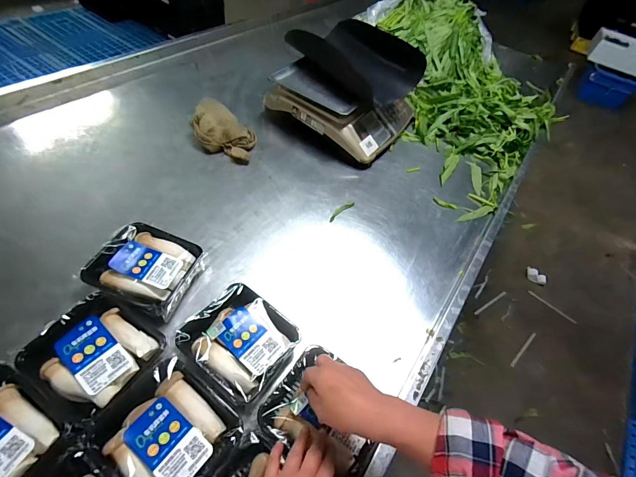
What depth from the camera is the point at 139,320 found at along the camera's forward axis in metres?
0.487

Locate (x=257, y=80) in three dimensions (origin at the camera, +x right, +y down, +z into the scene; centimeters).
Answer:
(-18.7, -49.3, 101.6)

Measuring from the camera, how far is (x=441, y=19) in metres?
1.142

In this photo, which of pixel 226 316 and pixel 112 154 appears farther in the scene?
pixel 112 154

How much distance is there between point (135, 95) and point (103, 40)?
1935 mm

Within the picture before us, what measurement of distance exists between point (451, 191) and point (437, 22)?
70.0 cm

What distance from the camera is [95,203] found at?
0.646 m

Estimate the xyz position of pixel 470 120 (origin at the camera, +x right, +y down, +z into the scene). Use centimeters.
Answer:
(45.2, -35.1, 97.2)

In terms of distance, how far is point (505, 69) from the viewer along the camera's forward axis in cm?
141.0

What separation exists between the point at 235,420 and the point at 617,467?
1604mm

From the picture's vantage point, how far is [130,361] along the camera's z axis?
1.466 ft

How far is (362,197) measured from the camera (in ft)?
2.558

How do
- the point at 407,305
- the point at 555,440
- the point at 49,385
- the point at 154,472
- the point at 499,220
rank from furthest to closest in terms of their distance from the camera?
the point at 555,440 → the point at 499,220 → the point at 407,305 → the point at 49,385 → the point at 154,472

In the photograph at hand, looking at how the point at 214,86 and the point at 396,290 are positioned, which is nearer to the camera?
the point at 396,290

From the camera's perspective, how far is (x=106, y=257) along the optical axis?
1.720 feet

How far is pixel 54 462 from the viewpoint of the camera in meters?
0.368

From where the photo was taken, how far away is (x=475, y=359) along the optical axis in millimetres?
1387

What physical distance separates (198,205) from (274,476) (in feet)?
1.696

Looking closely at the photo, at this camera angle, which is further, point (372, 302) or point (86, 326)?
point (372, 302)

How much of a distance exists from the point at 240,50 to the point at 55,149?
0.688 meters

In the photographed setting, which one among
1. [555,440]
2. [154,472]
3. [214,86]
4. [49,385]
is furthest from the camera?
[555,440]

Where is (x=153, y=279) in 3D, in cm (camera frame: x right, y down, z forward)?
(-26.6, 6.7, 52.4)

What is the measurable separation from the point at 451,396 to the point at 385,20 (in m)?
1.438
